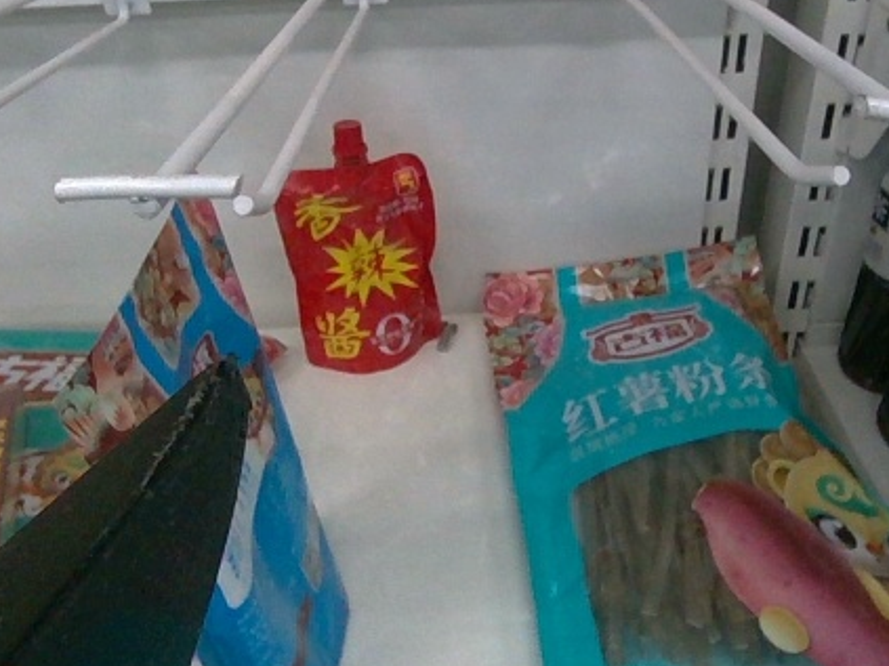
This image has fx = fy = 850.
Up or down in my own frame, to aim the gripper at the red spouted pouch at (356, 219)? down
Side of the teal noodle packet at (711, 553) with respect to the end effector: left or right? right
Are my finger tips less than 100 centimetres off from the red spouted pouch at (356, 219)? yes
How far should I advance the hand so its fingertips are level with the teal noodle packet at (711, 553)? 0.180 metres
